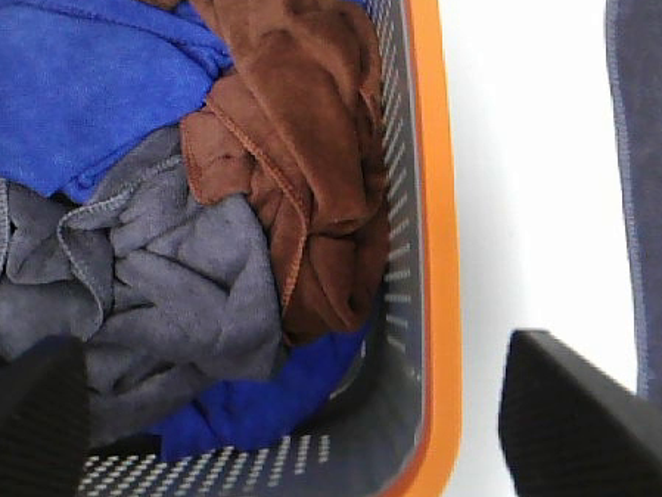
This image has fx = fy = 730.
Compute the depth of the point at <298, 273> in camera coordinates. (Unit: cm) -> Approx. 35.2 cm
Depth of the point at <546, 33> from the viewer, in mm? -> Approx. 443 mm
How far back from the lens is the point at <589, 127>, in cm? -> Approx. 43.8 cm
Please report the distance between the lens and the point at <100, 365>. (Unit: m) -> Approx. 0.365 m
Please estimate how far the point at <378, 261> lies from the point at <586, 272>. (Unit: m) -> Approx. 0.135 m
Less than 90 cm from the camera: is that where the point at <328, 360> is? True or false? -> True
